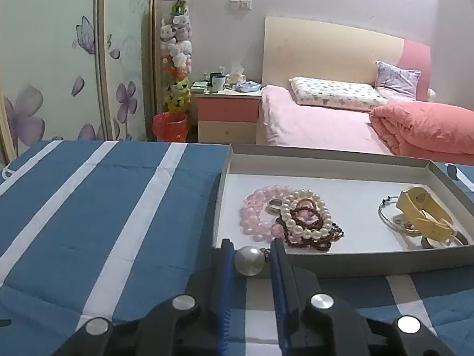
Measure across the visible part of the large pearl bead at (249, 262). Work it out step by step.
True size ≈ 1.4 cm
Opposite edges: (247, 277), (253, 246)
Size in pixels = √((253 − 247)² + (277 − 246)²) = 32 px
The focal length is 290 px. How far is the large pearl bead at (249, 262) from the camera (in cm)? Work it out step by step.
Depth = focal length × true size / size in pixels = 290 × 1.4 / 32 = 12.7 cm
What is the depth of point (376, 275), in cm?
23.8
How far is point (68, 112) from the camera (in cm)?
106.7
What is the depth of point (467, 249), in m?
0.222
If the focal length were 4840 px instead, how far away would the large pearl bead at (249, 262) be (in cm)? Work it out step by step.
Depth = focal length × true size / size in pixels = 4840 × 1.4 / 32 = 211.8 cm
